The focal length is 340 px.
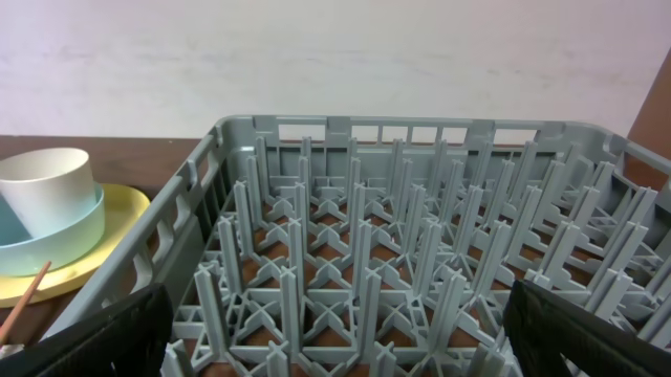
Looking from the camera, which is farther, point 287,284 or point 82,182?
point 82,182

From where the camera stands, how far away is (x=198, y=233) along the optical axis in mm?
329

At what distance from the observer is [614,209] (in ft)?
1.32

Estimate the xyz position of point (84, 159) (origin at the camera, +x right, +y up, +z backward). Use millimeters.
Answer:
(-246, 27, -334)

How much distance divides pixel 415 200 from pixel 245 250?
173mm

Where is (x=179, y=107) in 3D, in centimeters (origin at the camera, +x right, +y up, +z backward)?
(-26.1, 13.6, -57.9)

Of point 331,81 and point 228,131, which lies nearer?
point 228,131

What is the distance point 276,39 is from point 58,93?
385 millimetres

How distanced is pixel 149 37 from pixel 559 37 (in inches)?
24.98

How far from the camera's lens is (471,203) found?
0.31 meters

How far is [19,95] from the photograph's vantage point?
0.57 meters

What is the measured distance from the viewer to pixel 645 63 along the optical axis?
21.20 inches

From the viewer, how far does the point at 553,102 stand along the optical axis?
57.1 centimetres

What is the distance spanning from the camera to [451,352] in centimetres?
25.2

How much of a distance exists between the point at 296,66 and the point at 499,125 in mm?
315

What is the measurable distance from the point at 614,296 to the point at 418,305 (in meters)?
0.14

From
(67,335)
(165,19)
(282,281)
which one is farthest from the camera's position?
(165,19)

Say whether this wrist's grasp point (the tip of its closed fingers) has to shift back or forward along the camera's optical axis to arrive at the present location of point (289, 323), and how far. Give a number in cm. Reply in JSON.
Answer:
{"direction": "forward", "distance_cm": 14.0}

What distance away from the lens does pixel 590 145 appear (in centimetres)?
42.5

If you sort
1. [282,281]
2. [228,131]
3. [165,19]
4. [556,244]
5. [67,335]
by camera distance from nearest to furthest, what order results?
1. [67,335]
2. [282,281]
3. [556,244]
4. [228,131]
5. [165,19]

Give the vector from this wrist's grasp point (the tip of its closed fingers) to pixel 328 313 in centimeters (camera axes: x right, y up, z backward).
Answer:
(-0.3, -6.7, -17.9)

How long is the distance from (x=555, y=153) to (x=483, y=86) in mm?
173

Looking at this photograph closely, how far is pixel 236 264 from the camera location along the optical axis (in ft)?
0.90

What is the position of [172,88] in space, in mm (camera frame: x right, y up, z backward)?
(-266, 164, -563)

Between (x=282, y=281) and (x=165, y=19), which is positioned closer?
(x=282, y=281)

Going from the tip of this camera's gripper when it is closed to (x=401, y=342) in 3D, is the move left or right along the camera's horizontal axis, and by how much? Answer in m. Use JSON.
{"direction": "right", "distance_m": 0.054}

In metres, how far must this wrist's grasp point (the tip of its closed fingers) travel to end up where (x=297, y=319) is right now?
0.15
